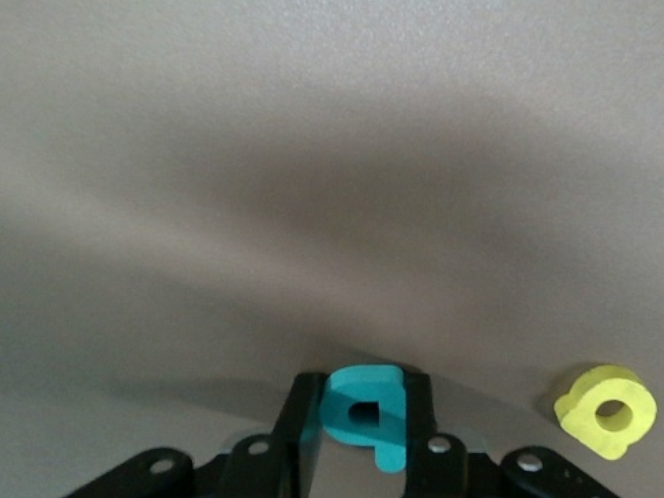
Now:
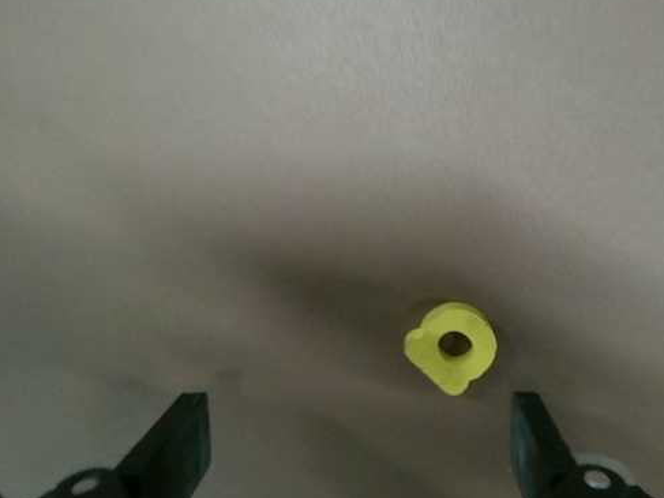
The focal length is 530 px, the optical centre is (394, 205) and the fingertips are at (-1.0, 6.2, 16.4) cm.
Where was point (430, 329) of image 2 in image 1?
[586, 400]
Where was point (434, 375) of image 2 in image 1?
[591, 444]
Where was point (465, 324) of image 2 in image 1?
[623, 391]
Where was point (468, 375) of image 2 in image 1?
[627, 440]
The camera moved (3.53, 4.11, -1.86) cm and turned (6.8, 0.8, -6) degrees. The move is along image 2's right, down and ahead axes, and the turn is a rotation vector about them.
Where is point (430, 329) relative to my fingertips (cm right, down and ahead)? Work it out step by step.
Match in image 1: (586, 400)
Lens distortion: small
Without the rotation = (586, 400) rotated by (-6.8, -0.8, 6) degrees = (562, 494)
Shift in y = 494 - 329 = 165 px
Pixels from centre = 494 - 205 = 289 px
Depth = (focal length * move down - pixels from centre * move ahead) / shift = (530 * 4.11 - 289 * (-1.86)) / 165 = (2178.3 - (-537.54)) / 165 = 2715.84 / 165 = 16.5 cm
Right of the camera = (x - centre x) * depth / focal length = (430 - 394) * 16.5 / 530 = 1.1 cm
Down from the camera = (y - centre y) * depth / focal length = (329 - 205) * 16.5 / 530 = 3.9 cm
From the fingertips = (right, down, depth) - fingertips = (1.1, 3.9, 16.5) - (-1.0, 6.2, 16.4) = (2.1, -2.3, 0.1) cm
Between the fingers? no
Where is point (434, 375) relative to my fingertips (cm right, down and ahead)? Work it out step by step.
Match in image 1: (591, 444)
Lens distortion: small
Without the rotation = (591, 444) rotated by (-6.8, -0.8, 6) degrees = (564, 544)
Shift in y = 544 - 375 = 169 px
Pixels from centre = 544 - 205 = 339 px
Depth = (focal length * move down - pixels from centre * move ahead) / shift = (530 * 4.11 - 339 * (-1.86)) / 169 = (2178.3 - (-630.54)) / 169 = 2808.84 / 169 = 16.6 cm
Right of the camera = (x - centre x) * depth / focal length = (434 - 394) * 16.6 / 530 = 1.3 cm
Down from the camera = (y - centre y) * depth / focal length = (375 - 205) * 16.6 / 530 = 5.3 cm
From the fingertips = (right, down, depth) - fingertips = (1.3, 5.3, 16.6) - (-1.0, 6.2, 16.4) = (2.3, -0.9, 0.2) cm
Between the fingers? maybe
